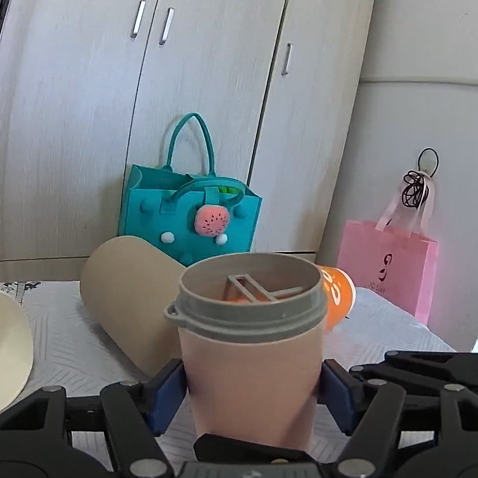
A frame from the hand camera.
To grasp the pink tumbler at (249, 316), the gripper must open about 5.2 centimeters.
